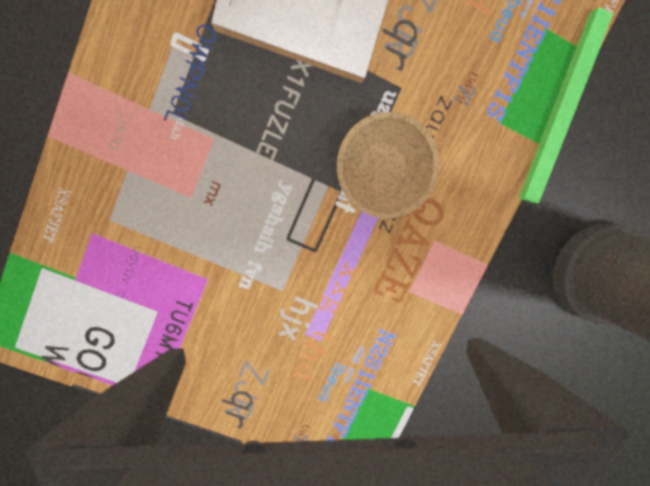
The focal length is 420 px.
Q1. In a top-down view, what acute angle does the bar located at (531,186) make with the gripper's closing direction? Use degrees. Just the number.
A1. 71

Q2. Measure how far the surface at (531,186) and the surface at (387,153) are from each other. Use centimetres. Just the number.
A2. 12.6

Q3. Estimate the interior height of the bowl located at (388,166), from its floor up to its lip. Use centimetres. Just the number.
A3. 2.1

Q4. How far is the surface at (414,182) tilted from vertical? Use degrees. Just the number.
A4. 41

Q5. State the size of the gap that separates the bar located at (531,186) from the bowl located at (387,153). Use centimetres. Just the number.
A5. 8.5

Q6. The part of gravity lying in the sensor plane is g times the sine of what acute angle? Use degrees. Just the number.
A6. 9

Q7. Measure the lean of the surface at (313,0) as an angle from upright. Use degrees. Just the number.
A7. 90

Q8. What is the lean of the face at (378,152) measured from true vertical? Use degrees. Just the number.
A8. 89

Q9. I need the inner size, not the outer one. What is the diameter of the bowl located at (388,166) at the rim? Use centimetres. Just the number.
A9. 7.2

